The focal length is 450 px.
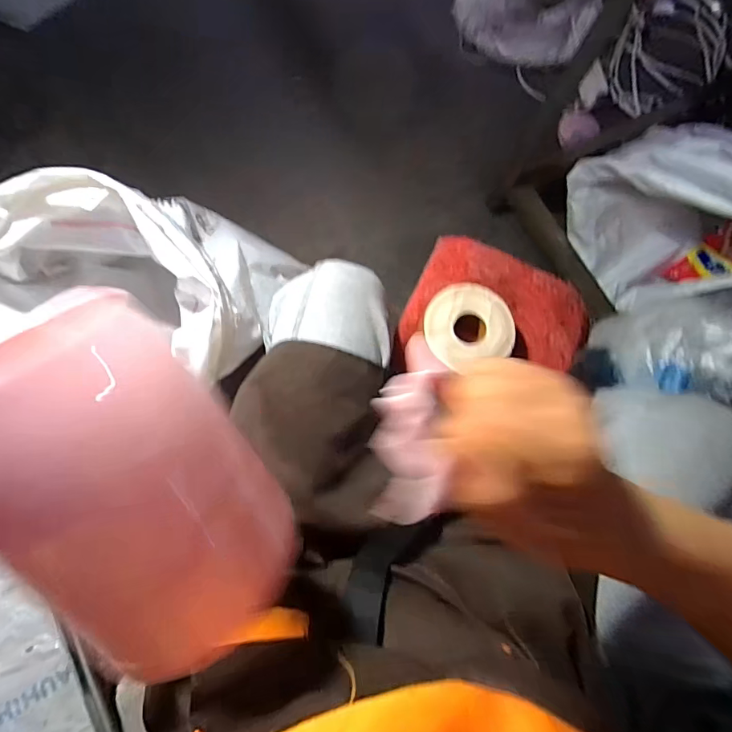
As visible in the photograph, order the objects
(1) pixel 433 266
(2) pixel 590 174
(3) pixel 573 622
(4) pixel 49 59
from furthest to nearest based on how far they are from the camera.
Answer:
1. (4) pixel 49 59
2. (2) pixel 590 174
3. (1) pixel 433 266
4. (3) pixel 573 622

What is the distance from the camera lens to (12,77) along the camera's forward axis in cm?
109.5

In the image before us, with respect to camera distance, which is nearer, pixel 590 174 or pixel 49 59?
pixel 590 174

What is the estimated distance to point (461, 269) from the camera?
0.55 m

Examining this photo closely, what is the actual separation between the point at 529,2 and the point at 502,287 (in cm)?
95.1

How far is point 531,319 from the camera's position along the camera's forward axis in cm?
54.1

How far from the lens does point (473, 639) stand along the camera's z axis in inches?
14.62

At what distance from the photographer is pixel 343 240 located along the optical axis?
3.212 ft

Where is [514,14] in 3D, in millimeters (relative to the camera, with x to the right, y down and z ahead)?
(347, -832, 1051)

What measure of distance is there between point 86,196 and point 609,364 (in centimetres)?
74.4

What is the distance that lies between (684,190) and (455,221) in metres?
0.36

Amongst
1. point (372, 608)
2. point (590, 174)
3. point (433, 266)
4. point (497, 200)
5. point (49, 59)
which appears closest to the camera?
point (372, 608)

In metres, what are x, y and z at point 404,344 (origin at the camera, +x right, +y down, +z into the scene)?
(0.043, -0.026, 0.514)

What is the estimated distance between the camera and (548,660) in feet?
1.33

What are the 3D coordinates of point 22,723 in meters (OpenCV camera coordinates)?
(-0.454, 0.468, 0.591)

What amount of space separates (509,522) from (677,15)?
1560 mm

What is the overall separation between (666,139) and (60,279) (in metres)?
1.12

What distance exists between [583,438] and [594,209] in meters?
0.88

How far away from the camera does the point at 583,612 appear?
1.394 ft

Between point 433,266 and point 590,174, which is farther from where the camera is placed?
point 590,174

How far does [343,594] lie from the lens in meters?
0.38

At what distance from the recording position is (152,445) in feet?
0.78

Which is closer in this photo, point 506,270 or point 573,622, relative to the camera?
point 573,622
